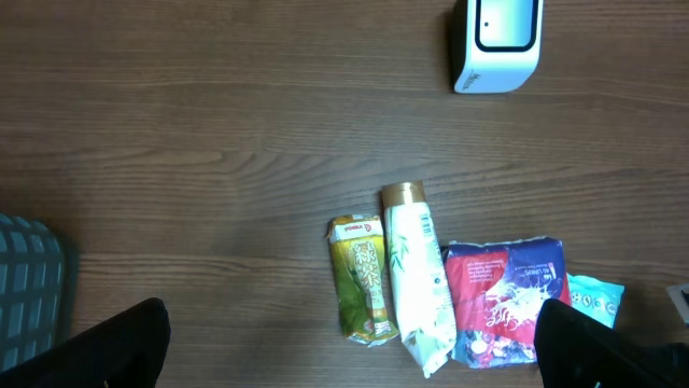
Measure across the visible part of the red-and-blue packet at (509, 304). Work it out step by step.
Physical size ≈ 12.2 cm
Edges: (504, 242), (514, 363)
Size in the image = √((514 - 504)² + (363 - 242)²) = 121 px
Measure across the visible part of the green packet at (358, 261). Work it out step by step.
Physical size ≈ 13.3 cm
Edges: (352, 216), (371, 345)
Size in the image = √((371 - 352)² + (345 - 216)²) = 130 px
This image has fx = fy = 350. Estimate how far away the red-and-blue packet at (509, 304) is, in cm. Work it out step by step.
Distance from the camera = focal length · physical size / size in the image = 350 · 12.2 / 121 = 35.3 cm
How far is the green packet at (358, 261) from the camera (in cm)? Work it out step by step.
Distance from the camera = focal length · physical size / size in the image = 350 · 13.3 / 130 = 35.8 cm
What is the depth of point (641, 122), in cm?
46.8
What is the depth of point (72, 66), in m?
0.421
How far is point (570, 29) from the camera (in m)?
0.482
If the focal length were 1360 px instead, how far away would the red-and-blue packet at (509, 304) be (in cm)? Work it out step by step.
Distance from the camera = focal length · physical size / size in the image = 1360 · 12.2 / 121 = 137.1 cm
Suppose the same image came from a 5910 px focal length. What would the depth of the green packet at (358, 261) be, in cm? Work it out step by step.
Distance from the camera = focal length · physical size / size in the image = 5910 · 13.3 / 130 = 604.6 cm
